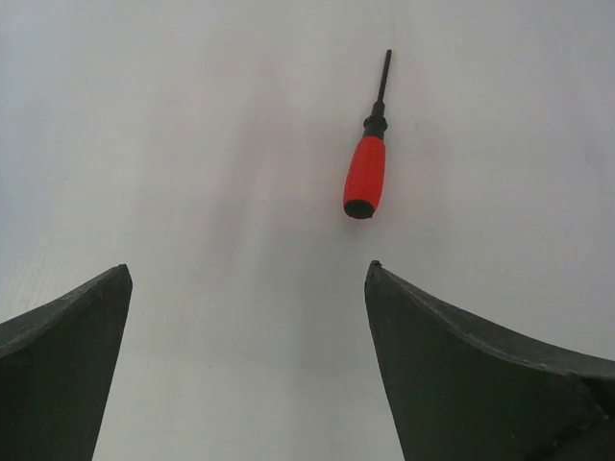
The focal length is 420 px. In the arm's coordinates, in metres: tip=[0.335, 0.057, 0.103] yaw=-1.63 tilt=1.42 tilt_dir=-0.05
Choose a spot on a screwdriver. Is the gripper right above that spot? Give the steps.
Screwdriver: pixel (366, 173)
Spot straight below the gripper: (261, 346)
Gap right in the picture ≈ 0.068 m
Gap up in the picture ≈ 0.097 m
Picture right, in the arm's axes = (cos(yaw), sin(yaw)) = (cos(-1.63), sin(-1.63)) = (-0.059, -0.998)
Picture up, in the arm's axes = (-sin(yaw), cos(yaw)) = (0.998, -0.059)
Move = gap right × picture right + gap up × picture up = 0.068 × (-0.059, -0.998) + 0.097 × (0.998, -0.059) = (0.093, -0.074) m
Goal = tip + move = (0.335, 0.057) + (0.093, -0.074) = (0.428, -0.017) m
Distance to move = √(0.093² + (-0.074)²) = 0.119 m
Lined up (within 0.02 m)? 0.119 ≥ 0.02, so no
